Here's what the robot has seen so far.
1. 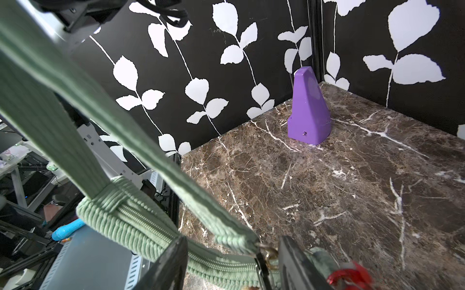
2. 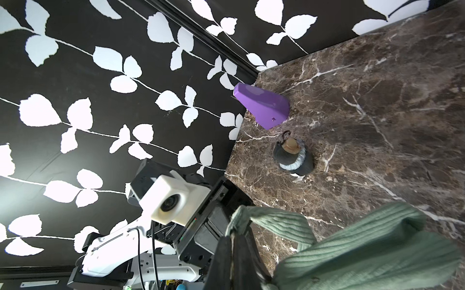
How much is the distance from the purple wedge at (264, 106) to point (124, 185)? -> About 0.633m
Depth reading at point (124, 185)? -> About 0.678m
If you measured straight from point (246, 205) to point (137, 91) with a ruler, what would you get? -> About 0.644m
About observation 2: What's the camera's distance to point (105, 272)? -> About 0.326m
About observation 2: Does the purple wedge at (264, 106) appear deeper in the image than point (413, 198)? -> Yes
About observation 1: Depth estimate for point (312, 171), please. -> About 0.434m
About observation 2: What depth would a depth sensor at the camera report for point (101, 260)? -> About 0.312m
